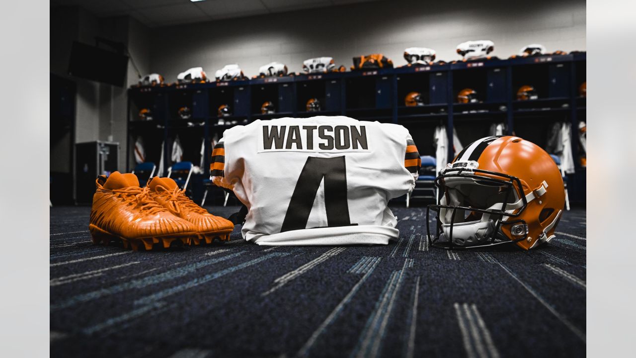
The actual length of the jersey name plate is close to 26.9 cm.
